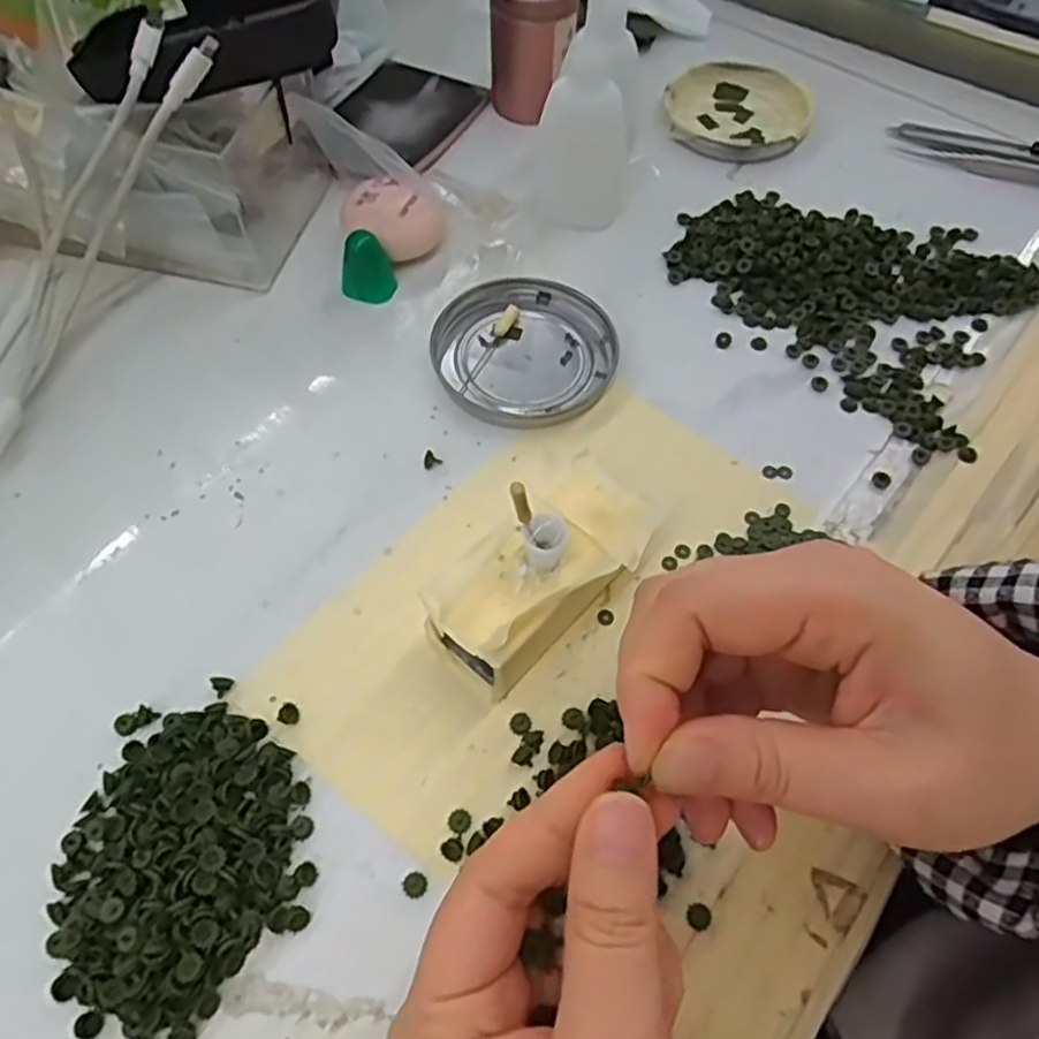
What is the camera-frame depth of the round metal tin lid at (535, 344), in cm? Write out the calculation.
Edge pixels: (429, 353), (619, 353)
Physical size parallel to the image plane ≈ 8.3 cm
Apparent size = 619 - 429 = 190 px
Focal length ≈ 790 px
Depth = focal length * physical size / apparent size = 790 * 8.3 / 190 = 34.5 cm
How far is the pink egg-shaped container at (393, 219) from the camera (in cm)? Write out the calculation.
Edge pixels: (352, 190), (439, 244)
Physical size parallel to the image plane ≈ 4.8 cm
Apparent size = sqrt((439 - 352)^2 + (244 - 190)^2) = 102 px
Depth = focal length * physical size / apparent size = 790 * 4.8 / 102 = 37.2 cm
